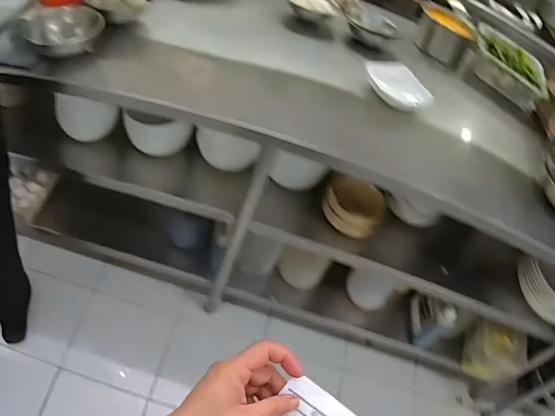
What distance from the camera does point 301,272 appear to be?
144.1cm

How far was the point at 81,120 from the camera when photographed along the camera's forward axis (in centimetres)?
115.4

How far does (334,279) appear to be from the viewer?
1.492 metres

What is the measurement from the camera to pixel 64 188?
5.810ft

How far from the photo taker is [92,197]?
1.695m

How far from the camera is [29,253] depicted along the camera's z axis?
1464mm

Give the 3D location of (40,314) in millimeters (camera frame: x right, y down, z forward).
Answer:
(-795, 346, 1374)

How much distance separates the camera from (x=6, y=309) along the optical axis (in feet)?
3.971

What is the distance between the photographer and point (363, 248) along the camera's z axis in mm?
1323

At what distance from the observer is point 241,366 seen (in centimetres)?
33.5
